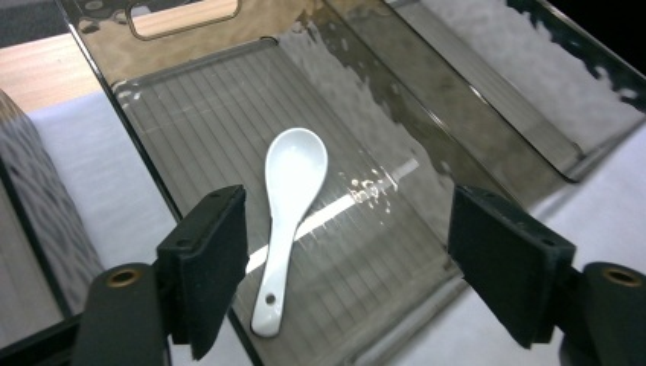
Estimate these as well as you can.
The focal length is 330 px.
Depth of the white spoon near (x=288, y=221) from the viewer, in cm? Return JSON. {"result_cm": 21.2}
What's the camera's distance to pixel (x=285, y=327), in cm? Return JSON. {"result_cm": 19.6}
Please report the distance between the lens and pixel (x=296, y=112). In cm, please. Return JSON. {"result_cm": 27.5}
